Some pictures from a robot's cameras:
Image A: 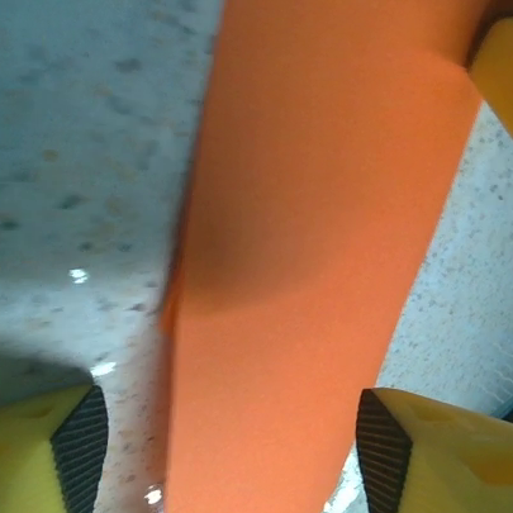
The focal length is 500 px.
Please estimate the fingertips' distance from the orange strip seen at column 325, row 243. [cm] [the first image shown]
4.7 cm
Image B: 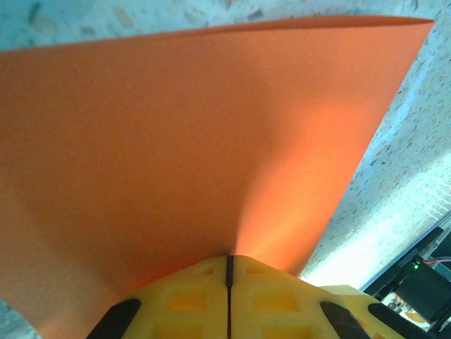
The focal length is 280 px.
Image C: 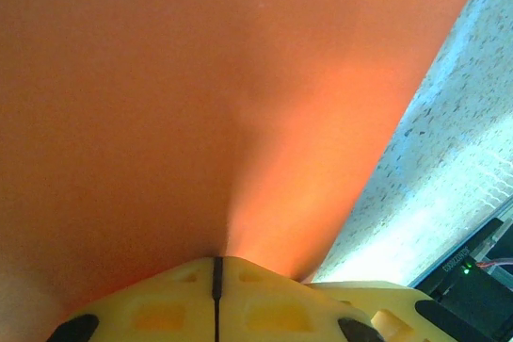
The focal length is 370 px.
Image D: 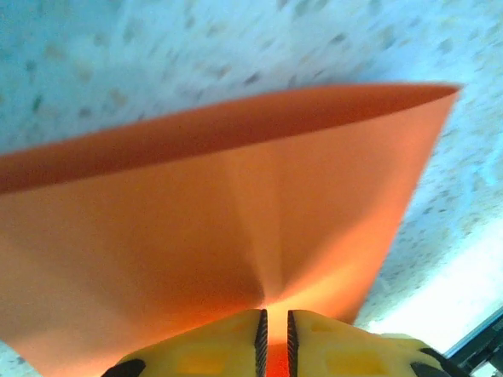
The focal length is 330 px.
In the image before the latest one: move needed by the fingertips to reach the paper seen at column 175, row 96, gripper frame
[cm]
Left by 0.7 cm / up by 5.3 cm / back by 1.4 cm
